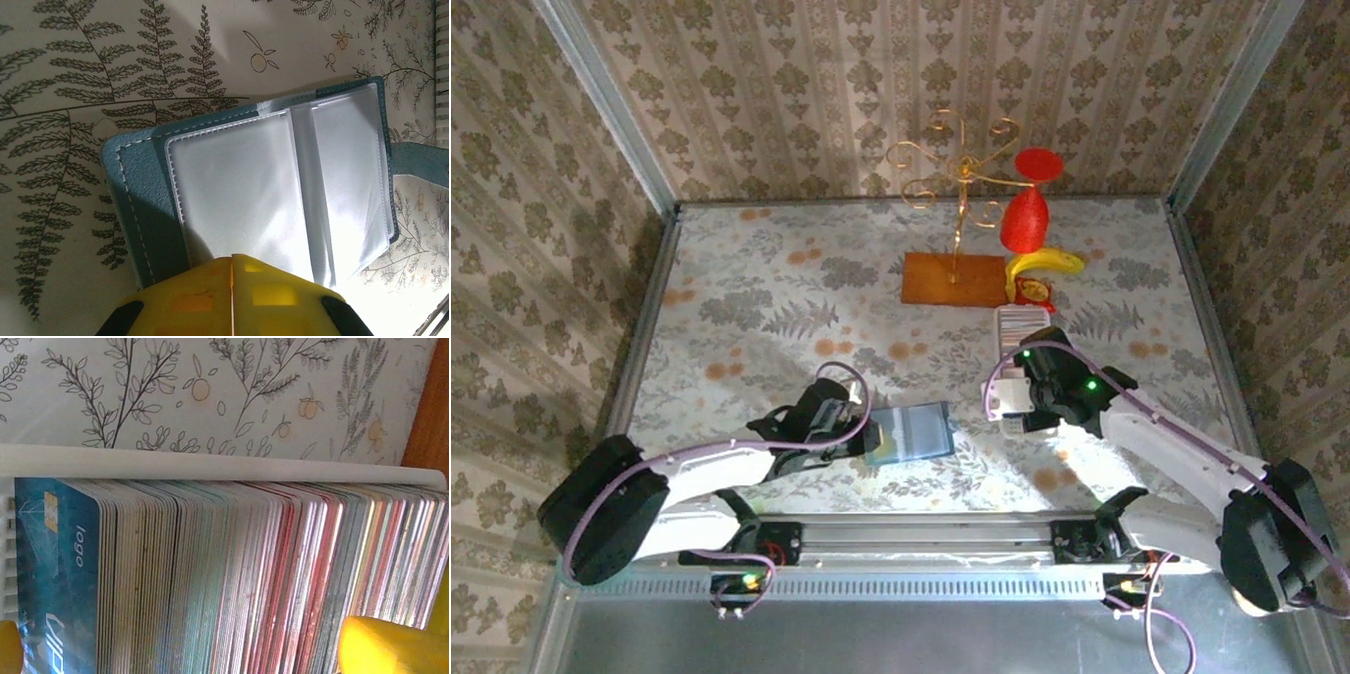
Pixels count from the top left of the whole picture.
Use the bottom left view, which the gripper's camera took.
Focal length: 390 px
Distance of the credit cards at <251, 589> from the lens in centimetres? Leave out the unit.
12.5
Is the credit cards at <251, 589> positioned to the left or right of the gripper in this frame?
right
